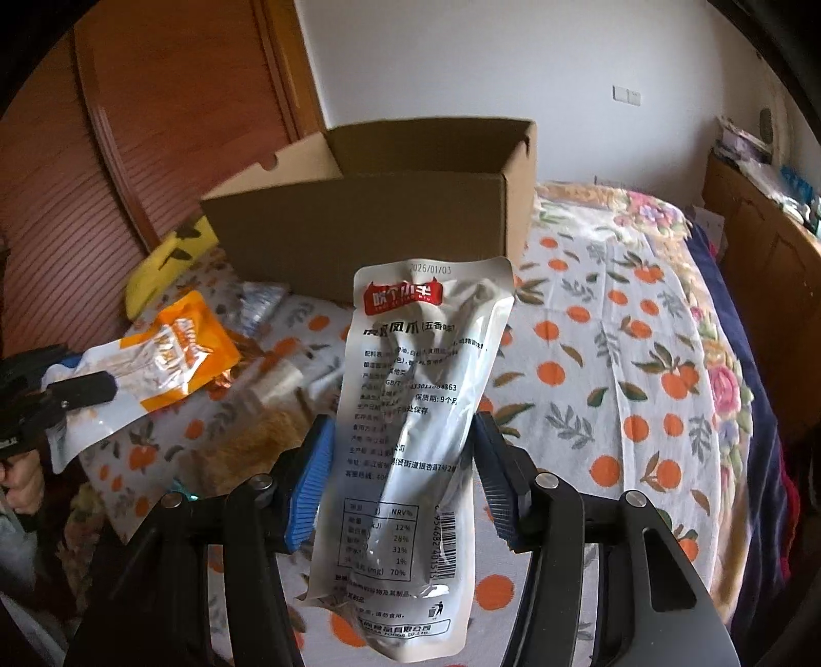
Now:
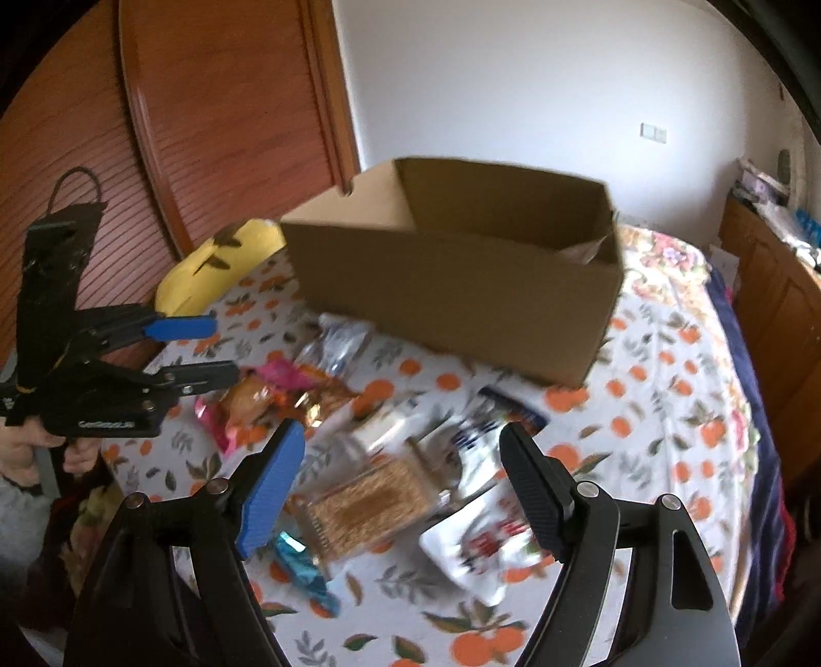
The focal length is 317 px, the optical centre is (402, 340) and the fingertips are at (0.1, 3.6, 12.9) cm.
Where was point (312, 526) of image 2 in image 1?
[204, 477]
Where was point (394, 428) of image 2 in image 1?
[285, 380]
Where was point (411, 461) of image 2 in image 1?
[295, 412]
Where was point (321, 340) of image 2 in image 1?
[241, 306]
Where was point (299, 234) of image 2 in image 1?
[218, 207]
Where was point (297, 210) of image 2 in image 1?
[220, 187]
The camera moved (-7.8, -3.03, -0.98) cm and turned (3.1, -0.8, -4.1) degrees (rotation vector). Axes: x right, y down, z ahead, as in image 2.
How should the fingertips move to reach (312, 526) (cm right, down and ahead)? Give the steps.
Match in image 1: (204, 477)
Lens distortion: too large to triangulate
Depth by eye ≈ 17.4 cm
Right of the camera ≈ -5.8 cm
Down from the camera ≈ 12.1 cm
From the fingertips = (right, down, depth) - fingertips = (-5.8, 12.1, 17.4) - (0.1, 3.6, 12.9) = (-5.9, 8.5, 4.5) cm
Between the fingers? no
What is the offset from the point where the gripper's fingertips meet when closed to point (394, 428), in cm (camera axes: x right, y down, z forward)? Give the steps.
Match in image 1: (285, 380)
Lens distortion: small
Without the rotation = (285, 380) rotated by (-3.1, 0.8, 4.1) degrees = (286, 389)
Disparity in x = 286 - 394 = -108 px
Pixels from centre = 286 - 402 = -116 px
Depth = (focal length · move right - pixels from centre · move ahead) / disparity = (317 · (-7.8) - (-116) · (-0.98)) / (-108) = (-2472.6 - 113.68) / (-108) = -2586.28 / (-108) = 23.9 cm
Right of the camera ≈ -0.6 cm
Down from the camera ≈ 6.8 cm
From the fingertips = (right, down, depth) - fingertips = (-0.6, 6.8, 23.9) - (0.1, 3.6, 12.9) = (-0.7, 3.2, 11.0) cm
Between the fingers? no
